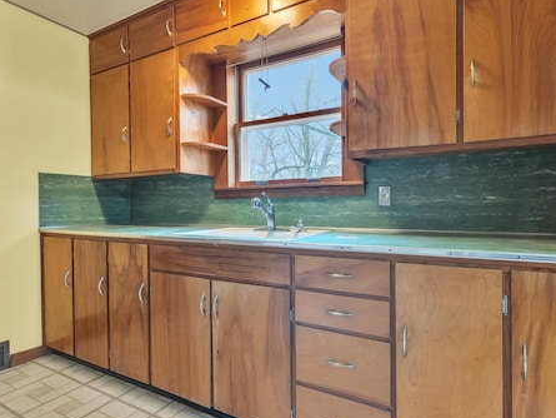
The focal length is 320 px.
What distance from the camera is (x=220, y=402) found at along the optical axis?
1.63 metres

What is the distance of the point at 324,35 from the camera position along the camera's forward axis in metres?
2.03

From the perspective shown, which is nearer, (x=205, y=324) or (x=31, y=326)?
(x=205, y=324)

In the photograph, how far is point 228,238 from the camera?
1593 mm

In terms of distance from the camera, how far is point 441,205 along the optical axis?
65.1 inches

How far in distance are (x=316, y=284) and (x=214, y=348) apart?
2.21 feet

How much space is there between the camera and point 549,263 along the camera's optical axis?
91 cm

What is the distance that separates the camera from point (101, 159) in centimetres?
279

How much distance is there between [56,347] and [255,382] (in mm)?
1772

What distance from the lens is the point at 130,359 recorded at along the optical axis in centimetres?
200

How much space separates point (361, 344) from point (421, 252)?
1.43 ft

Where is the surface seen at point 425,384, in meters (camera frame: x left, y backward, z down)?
(-0.53, -1.10, 0.62)

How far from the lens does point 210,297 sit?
1.66 metres

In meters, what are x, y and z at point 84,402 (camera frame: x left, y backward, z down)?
(1.08, -1.94, 1.09)

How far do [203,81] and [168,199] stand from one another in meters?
1.02

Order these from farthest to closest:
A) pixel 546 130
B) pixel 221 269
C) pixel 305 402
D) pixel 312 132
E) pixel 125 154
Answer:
pixel 125 154, pixel 312 132, pixel 221 269, pixel 305 402, pixel 546 130

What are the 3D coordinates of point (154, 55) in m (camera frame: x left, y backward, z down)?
(0.85, -2.39, -1.08)

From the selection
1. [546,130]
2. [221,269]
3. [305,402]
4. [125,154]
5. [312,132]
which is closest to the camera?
[546,130]

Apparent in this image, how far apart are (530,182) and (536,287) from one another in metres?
0.75

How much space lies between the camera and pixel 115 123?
267 centimetres

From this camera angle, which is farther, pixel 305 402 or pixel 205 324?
pixel 205 324

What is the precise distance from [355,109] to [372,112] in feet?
0.30

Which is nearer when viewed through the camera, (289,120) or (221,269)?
(221,269)
